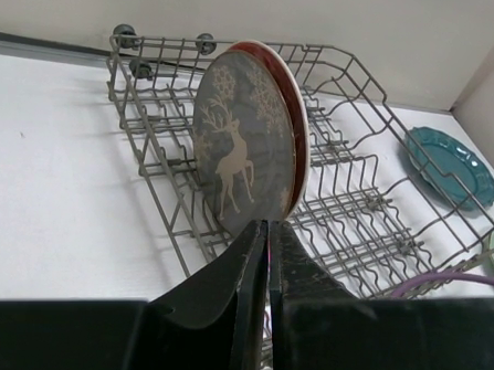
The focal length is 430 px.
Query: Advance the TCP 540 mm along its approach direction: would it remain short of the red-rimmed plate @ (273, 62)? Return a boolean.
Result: false
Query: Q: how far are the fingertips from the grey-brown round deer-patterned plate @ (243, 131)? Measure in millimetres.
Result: about 319 mm
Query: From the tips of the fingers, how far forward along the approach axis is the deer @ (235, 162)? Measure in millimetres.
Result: about 234 mm
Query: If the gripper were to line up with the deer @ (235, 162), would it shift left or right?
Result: left
